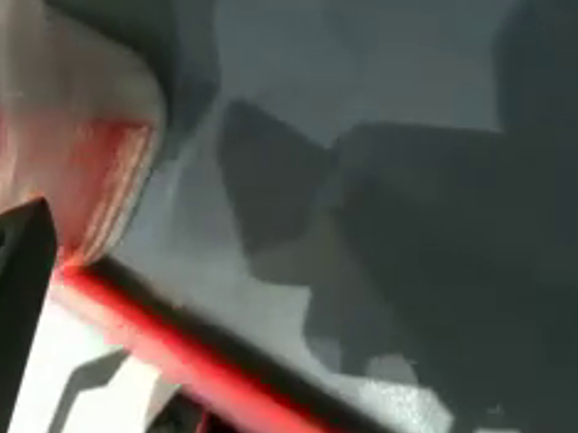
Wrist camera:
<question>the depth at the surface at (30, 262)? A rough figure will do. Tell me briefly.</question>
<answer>Somewhere near 11cm.</answer>
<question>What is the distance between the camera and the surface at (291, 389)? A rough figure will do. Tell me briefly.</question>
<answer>Depth: 19cm.</answer>
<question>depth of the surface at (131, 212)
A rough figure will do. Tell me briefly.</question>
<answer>20cm from the camera.</answer>
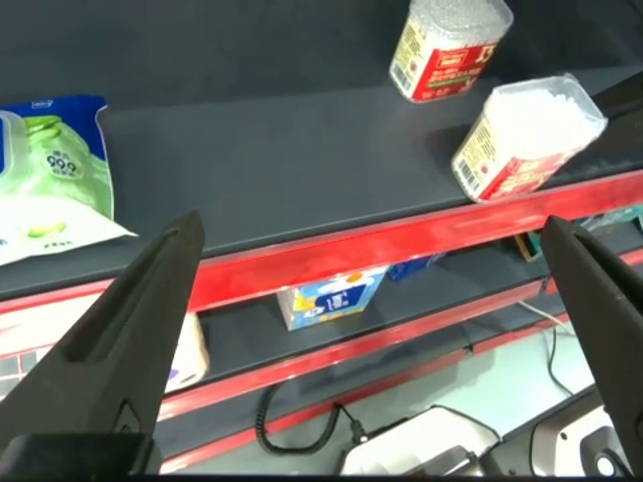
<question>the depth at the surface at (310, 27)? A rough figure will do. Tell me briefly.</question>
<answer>Somewhere near 45cm.</answer>
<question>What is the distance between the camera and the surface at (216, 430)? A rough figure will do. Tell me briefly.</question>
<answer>Depth: 102cm.</answer>
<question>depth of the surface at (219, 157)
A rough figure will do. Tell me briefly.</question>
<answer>36cm from the camera.</answer>
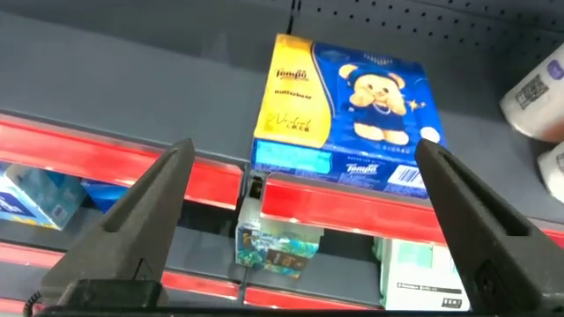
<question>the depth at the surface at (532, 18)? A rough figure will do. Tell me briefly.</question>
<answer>Somewhere near 41cm.</answer>
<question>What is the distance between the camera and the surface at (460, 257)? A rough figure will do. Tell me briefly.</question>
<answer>Depth: 9cm.</answer>
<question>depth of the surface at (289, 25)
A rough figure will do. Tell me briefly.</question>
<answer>41cm from the camera.</answer>
